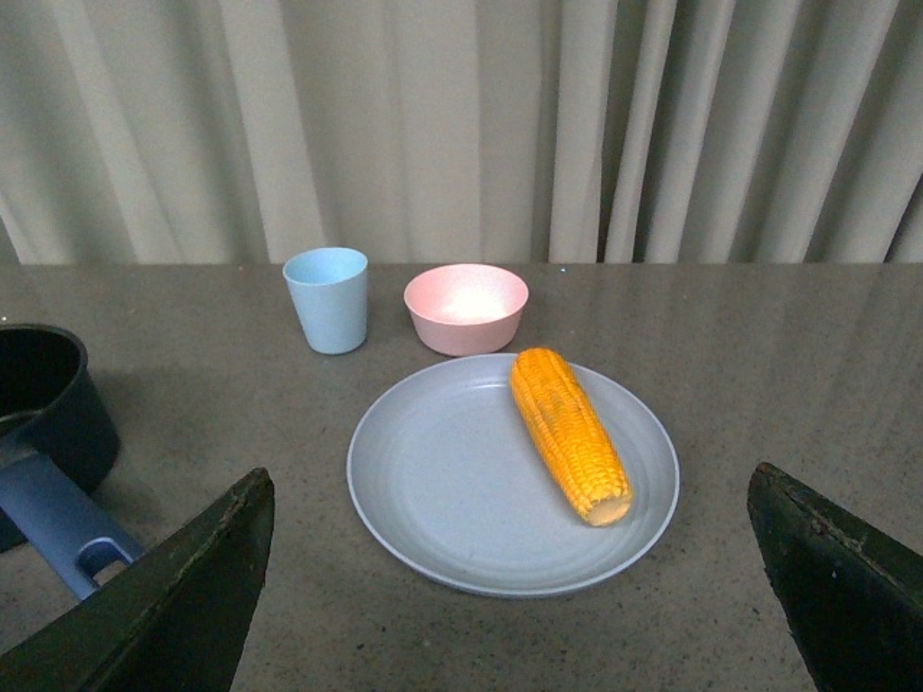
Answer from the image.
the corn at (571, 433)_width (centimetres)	4.8
